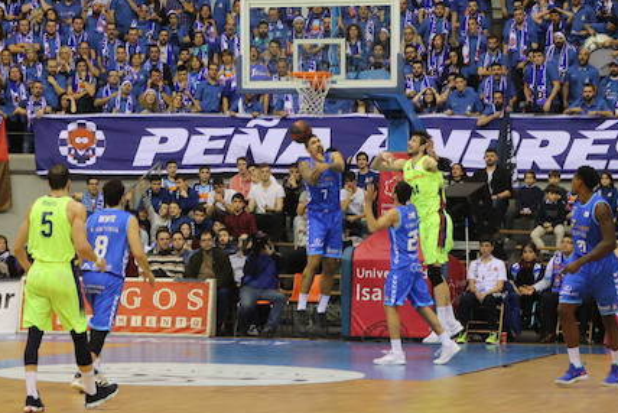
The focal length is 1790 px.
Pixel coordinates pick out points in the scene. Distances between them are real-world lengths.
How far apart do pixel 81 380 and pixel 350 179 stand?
1050 cm

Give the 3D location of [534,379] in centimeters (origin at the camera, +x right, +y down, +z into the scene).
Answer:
(220, 168, 1767)

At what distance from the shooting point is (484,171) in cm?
2542

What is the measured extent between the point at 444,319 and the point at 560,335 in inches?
137

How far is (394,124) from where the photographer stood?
24136mm

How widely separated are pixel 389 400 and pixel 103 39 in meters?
15.3

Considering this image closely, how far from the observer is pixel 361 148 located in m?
27.2

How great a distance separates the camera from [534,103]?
26932 millimetres

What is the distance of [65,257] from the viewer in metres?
14.3

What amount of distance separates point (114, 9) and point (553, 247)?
9.74 m

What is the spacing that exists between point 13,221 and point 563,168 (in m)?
8.86

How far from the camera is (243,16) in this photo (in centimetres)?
2364

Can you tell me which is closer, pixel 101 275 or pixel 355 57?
pixel 101 275

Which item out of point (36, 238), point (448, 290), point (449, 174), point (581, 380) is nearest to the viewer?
point (36, 238)

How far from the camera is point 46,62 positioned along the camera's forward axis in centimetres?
2931

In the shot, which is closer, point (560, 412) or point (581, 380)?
point (560, 412)

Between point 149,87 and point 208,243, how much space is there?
15.7 feet

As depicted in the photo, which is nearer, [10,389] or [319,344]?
[10,389]

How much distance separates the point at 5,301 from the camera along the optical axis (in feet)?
81.7

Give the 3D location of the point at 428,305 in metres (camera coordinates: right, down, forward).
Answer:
(1.24, 1.03, 18.85)

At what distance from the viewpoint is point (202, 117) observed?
2769cm

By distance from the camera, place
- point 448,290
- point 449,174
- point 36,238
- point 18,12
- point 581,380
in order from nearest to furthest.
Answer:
point 36,238 < point 581,380 < point 448,290 < point 449,174 < point 18,12

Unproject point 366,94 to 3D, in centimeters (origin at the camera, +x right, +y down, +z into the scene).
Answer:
(74, -145, 2321)
